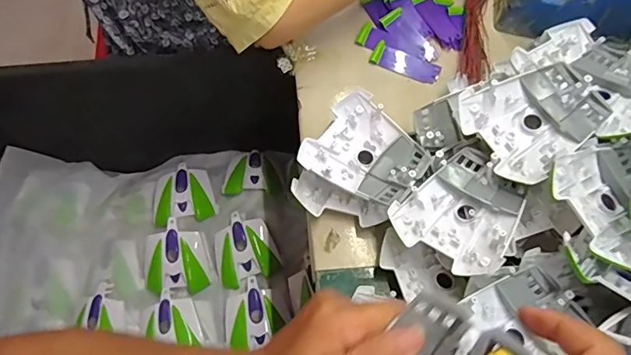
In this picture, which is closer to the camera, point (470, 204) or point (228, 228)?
point (470, 204)

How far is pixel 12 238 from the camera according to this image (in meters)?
0.697

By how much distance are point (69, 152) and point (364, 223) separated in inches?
21.36

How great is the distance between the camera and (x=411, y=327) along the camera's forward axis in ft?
0.856

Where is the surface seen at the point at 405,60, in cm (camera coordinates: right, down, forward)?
(10.4, -13.6, 54.5)

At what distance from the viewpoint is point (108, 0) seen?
63.7 centimetres

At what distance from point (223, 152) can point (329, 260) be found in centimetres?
42.3

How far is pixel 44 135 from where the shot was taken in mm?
690

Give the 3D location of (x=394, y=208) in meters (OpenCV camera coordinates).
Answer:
(0.071, 0.028, 0.424)

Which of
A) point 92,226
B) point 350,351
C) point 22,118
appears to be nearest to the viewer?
point 350,351

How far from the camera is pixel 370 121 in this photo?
1.557 feet

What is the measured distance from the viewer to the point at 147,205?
2.480 feet

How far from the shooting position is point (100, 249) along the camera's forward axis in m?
0.721

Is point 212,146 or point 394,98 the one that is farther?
point 212,146

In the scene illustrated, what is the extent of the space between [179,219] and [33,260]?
0.727 feet

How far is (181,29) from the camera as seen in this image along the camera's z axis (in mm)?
645

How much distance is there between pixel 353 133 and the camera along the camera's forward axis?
472mm

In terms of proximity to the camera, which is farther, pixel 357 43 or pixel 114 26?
pixel 114 26

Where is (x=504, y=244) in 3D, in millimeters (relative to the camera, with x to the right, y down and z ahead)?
(153, 54, 381)

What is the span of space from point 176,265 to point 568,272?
1.614 feet

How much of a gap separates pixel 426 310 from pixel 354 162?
0.725ft

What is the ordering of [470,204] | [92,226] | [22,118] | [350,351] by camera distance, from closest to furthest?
[350,351] → [470,204] → [22,118] → [92,226]

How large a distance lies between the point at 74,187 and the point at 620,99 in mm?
753
